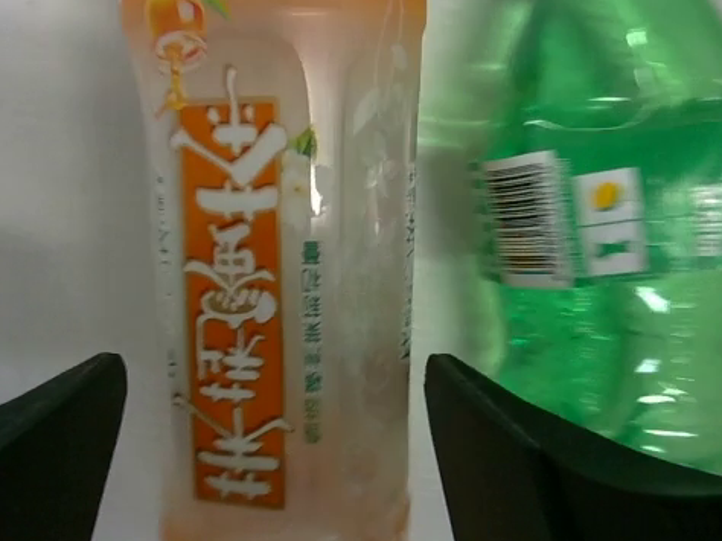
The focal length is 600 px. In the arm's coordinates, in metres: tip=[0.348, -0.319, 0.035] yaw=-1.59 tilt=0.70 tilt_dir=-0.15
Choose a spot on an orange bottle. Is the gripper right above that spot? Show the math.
Orange bottle: at (285, 310)
Going straight down, the gripper lands at: (273, 366)
Gap right in the image ≈ 0.001 m
Gap up in the image ≈ 0.020 m
Image right, in the arm's axes = (cos(yaw), sin(yaw)) = (cos(-1.59), sin(-1.59)) = (-0.019, -1.000)
Image up, in the arm's axes = (-sin(yaw), cos(yaw)) = (1.000, -0.019)
Move = gap right · image right + gap up · image up = 0.001 · (-0.019, -1.000) + 0.020 · (1.000, -0.019) = (0.020, -0.001) m
Target = tip + move = (0.348, -0.319) + (0.020, -0.001) = (0.368, -0.320) m
Length of the move = √(0.020² + (-0.001)²) = 0.02002 m
Lined up (within 0.02 m)? 0.02002 ≥ 0.02, so no
